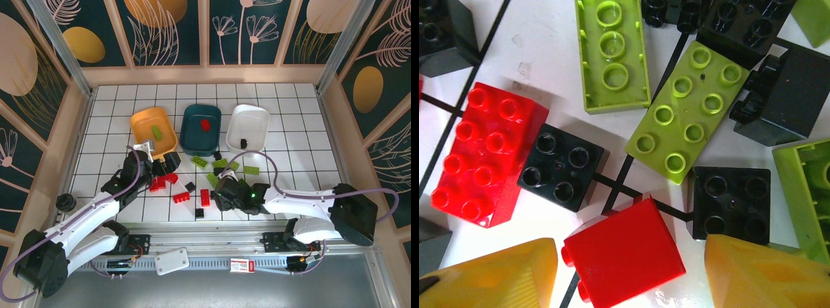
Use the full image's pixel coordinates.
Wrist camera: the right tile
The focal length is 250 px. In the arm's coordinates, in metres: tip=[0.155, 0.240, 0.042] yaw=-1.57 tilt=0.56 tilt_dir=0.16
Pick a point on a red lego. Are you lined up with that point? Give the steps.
Red lego: pixel (624, 257)
Where the gripper would land: (631, 246)
Error right in the image ≈ -0.003 m
Error up in the image ≈ -0.004 m
Image right, in the arm's axes = (cos(yaw), sin(yaw)) = (cos(-1.57), sin(-1.57)) = (0.001, -1.000)
Image up, in the arm's axes = (-sin(yaw), cos(yaw)) = (1.000, 0.001)
Move = error right * image right + error up * image up = -0.003 * (0.001, -1.000) + (-0.004) * (1.000, 0.001) = (-0.004, 0.003) m
New position = tip + move = (0.155, 0.240) + (-0.004, 0.003) = (0.151, 0.243) m
Length of the move = sqrt((-0.004)^2 + 0.003^2) = 0.005 m
Lined up (within 0.02 m)? 0.005 < 0.02, so yes
